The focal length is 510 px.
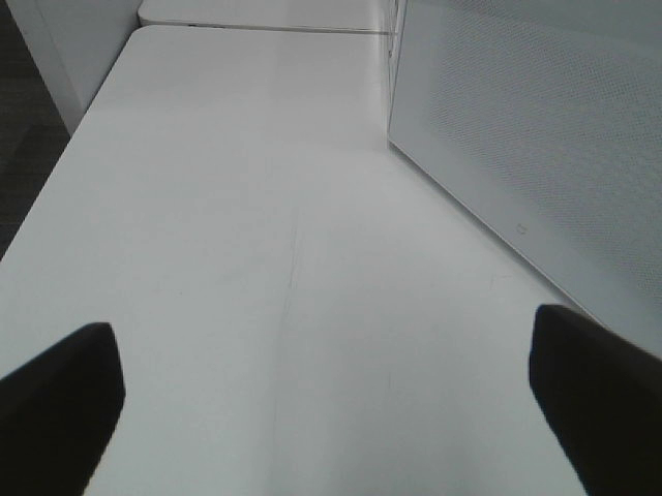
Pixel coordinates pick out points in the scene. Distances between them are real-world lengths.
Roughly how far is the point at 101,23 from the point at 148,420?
542 mm

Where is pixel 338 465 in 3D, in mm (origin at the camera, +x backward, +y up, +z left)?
(-344, -161, -6)

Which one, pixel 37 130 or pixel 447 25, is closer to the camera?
pixel 447 25

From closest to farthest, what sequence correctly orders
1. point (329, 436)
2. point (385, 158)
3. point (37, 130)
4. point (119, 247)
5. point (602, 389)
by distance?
point (602, 389), point (329, 436), point (119, 247), point (385, 158), point (37, 130)

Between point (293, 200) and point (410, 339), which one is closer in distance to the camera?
point (410, 339)

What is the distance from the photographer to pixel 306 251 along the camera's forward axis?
1.544 ft

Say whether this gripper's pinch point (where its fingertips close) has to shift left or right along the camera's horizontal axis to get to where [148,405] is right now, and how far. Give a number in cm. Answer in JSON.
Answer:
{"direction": "left", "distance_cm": 13.0}

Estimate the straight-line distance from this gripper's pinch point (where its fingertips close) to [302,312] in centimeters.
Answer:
30.8

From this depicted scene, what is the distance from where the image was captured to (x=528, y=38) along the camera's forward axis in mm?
359

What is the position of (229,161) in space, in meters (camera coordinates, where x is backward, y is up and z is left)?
(-0.557, 0.070, 0.109)

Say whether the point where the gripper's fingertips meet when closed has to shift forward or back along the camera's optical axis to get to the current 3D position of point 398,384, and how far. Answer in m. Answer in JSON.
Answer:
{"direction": "forward", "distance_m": 0.262}

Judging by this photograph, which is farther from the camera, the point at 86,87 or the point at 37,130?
the point at 37,130

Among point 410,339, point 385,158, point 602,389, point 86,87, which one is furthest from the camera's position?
point 86,87

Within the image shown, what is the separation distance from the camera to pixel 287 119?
0.610 meters

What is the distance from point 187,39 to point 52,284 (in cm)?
43.6

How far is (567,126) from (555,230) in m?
0.092

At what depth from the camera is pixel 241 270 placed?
45.5 centimetres

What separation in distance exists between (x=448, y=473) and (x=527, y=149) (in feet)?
0.799

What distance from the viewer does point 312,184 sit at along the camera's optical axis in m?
0.533

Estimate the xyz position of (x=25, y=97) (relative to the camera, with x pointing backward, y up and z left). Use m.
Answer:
(-2.100, 0.521, 1.237)

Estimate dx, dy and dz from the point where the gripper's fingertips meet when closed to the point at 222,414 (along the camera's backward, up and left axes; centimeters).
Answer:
(-24.6, -10.4, 7.6)

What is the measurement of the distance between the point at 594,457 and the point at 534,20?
1.055 feet

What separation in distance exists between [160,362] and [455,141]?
12.51 inches

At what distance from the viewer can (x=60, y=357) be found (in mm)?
99

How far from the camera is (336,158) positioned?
0.562 meters

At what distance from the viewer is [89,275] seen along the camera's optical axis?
45.1cm

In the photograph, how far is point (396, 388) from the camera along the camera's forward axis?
0.381m
